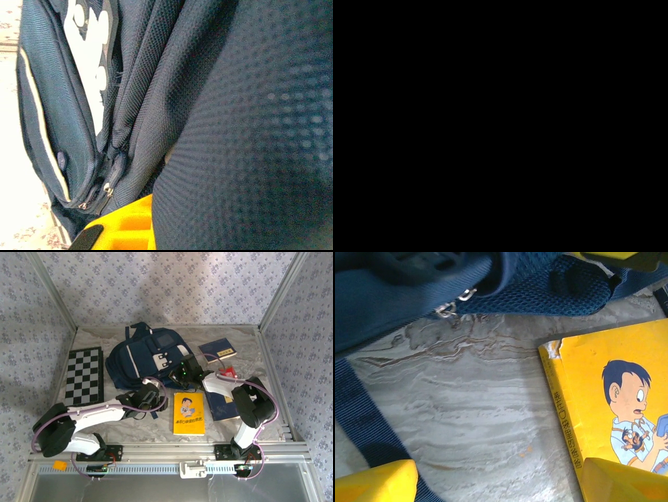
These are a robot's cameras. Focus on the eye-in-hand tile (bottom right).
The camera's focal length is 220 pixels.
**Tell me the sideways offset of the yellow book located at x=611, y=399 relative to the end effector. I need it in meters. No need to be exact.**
Right 0.09 meters.

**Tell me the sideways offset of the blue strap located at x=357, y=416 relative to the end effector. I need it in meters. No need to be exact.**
Left 0.09 meters.

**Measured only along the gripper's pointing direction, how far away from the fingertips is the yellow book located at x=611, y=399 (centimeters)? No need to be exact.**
About 9 centimeters.

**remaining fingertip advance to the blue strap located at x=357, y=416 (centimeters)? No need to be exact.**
About 5 centimeters.

